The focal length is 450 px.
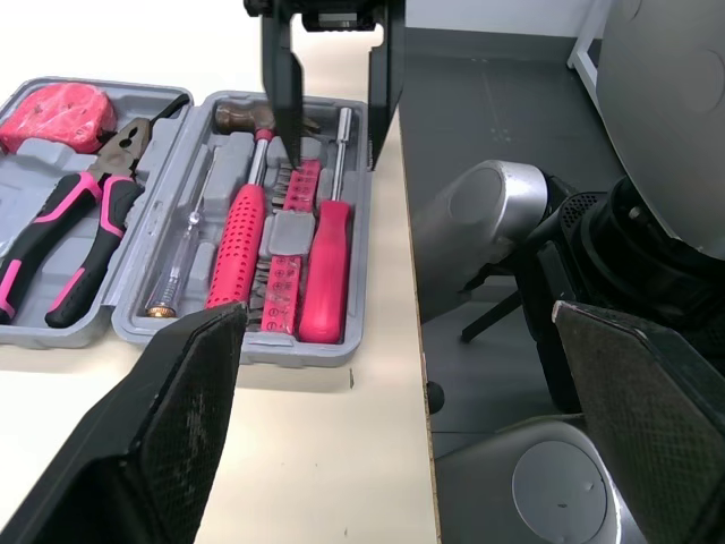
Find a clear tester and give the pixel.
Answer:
[186,255]

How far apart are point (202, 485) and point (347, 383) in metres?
0.148

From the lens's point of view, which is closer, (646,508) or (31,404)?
(646,508)

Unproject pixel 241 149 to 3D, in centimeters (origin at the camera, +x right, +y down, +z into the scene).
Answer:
(-8.0, -7.8, 28.4)

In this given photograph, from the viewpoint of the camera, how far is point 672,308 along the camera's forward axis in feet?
0.814

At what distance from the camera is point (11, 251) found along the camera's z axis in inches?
8.95

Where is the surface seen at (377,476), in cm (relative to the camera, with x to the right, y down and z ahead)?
(0.5, 9.0, 19.5)

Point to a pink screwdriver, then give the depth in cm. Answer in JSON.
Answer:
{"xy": [327, 266], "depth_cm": 23.2}

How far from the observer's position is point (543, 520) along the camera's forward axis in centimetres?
24.7

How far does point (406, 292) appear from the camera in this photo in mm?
253

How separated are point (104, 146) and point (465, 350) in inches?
31.73

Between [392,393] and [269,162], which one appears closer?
[392,393]

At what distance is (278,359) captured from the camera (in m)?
0.211

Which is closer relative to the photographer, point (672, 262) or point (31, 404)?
point (31, 404)

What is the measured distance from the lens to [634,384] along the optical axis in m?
0.073

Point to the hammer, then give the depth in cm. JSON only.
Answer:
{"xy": [235, 244], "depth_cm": 23.8}

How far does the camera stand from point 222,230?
254 mm

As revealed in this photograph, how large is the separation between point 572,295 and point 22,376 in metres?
0.297

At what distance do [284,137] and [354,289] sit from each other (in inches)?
3.19

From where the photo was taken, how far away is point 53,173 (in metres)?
0.272
